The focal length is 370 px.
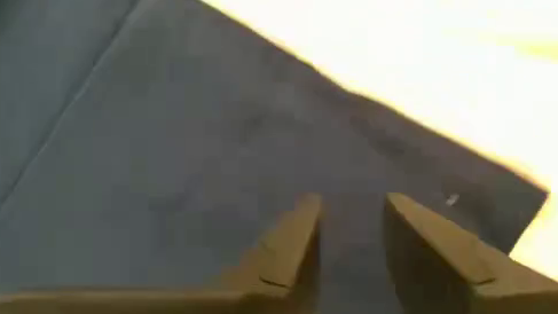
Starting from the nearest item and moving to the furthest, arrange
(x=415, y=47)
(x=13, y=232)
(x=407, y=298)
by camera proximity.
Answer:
(x=407, y=298), (x=415, y=47), (x=13, y=232)

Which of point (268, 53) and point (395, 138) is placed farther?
point (268, 53)

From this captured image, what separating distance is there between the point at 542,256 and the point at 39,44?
30.1 cm

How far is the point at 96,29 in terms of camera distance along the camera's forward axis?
0.234m

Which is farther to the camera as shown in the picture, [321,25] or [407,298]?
[321,25]

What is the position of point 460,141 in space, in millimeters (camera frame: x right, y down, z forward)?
(75, -6, 147)

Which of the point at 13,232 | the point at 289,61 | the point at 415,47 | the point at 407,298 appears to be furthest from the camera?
the point at 13,232

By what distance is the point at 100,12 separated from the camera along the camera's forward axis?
23.4 cm

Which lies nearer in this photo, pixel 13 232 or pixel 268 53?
pixel 268 53

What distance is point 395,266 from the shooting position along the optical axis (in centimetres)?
9.0

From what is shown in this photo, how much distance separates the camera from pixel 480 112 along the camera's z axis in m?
0.145

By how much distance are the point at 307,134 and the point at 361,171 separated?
0.031m

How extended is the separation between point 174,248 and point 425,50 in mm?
153

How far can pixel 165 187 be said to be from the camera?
0.198 m

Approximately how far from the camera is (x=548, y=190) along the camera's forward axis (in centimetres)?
13.2

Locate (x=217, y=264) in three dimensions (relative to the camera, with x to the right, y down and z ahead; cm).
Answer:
(-2.9, 5.1, 18.2)

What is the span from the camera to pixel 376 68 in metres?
0.165

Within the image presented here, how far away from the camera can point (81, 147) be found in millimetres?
225

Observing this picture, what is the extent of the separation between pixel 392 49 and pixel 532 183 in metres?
0.081

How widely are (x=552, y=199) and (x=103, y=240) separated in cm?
21.4

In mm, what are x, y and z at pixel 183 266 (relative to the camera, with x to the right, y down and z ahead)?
(-46, 54, 189)

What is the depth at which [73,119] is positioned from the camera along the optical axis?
23.1cm

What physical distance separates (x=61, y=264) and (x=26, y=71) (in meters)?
0.127
